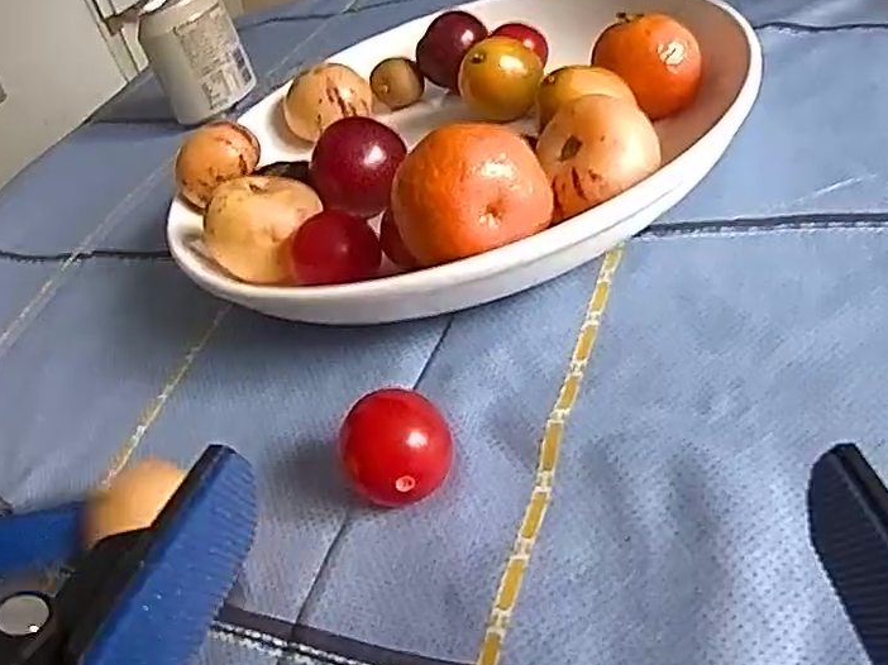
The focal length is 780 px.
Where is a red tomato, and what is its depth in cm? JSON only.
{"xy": [397, 446], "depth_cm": 19.1}
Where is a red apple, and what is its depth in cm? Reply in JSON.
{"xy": [439, 47], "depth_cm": 38.4}
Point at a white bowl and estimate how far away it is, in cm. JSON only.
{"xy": [573, 13], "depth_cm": 40.1}
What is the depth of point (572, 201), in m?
0.244
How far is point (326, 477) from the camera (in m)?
0.219
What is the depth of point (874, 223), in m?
0.244
